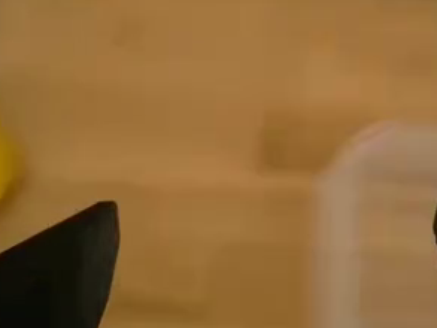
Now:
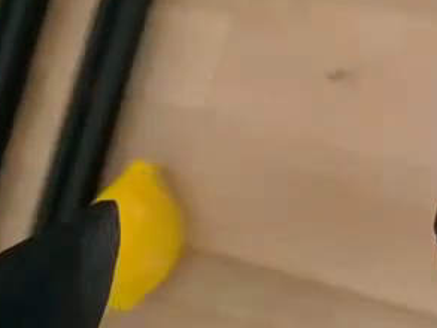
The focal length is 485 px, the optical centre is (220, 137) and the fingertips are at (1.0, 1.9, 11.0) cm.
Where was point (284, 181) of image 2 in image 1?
[92, 114]
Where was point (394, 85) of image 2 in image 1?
[166, 38]
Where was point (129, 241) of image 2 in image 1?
out of view
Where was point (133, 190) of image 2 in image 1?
out of view
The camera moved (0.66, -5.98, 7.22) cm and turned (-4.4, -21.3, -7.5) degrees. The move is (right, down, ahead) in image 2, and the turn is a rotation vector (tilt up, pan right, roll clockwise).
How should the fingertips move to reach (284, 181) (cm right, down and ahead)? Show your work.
Same point in image 1: (92, 114)
Lens distortion: small
Corrected for the turn = (92, 114) rotated by (4.4, 21.3, 7.5) degrees = (281, 73)
Parallax in y = 73 - 181 = -108 px
Pixels from centre = 73 - 137 = -64 px
Depth = (focal length * move down - pixels from centre * move ahead) / parallax = (485 * (-5.98) - (-64) * 7.22) / (-108) = (-2900.3 - (-462.08)) / (-108) = -2438.22 / (-108) = 22.6 cm
Right of the camera = (x - centre x) * depth / focal length = (284 - 220) * 22.6 / 485 = 3.0 cm
Down from the camera = (y - centre y) * depth / focal length = (181 - 137) * 22.6 / 485 = 2.1 cm
From the fingertips = (right, down, depth) - fingertips = (3.0, 2.1, 22.6) - (1.0, 1.9, 11.0) = (2.0, 0.2, 11.6) cm
If I closed now, would that point be between the fingertips? no
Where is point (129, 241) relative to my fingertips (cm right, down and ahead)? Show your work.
Same point in image 1: out of view, so can't triangulate
Depth by eye ~ 20.5 cm
Right of the camera = (x - centre x) * depth / focal length = (129 - 220) * 20.5 / 485 = -3.8 cm
Down from the camera = (y - centre y) * depth / focal length = (241 - 137) * 20.5 / 485 = 4.4 cm
From the fingertips = (right, down, depth) - fingertips = (-3.8, 4.4, 20.5) - (1.0, 1.9, 11.0) = (-4.8, 2.5, 9.5) cm
If I closed now, would that point be between the fingertips? no
